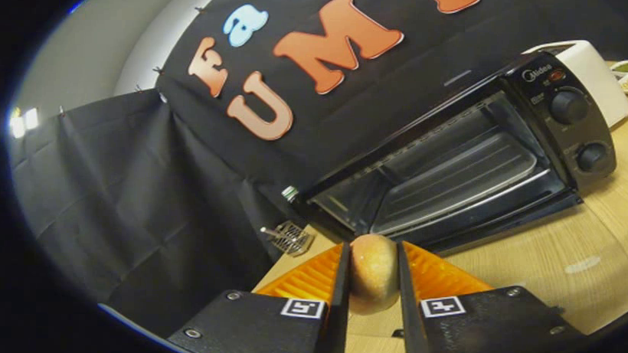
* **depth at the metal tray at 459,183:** 27 cm
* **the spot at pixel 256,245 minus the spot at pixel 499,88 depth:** 102 cm
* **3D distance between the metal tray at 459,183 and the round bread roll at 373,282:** 22 cm
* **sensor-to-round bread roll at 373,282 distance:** 12 cm
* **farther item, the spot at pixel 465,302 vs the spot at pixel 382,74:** The spot at pixel 382,74
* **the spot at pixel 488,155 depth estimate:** 26 cm
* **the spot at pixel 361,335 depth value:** 24 cm
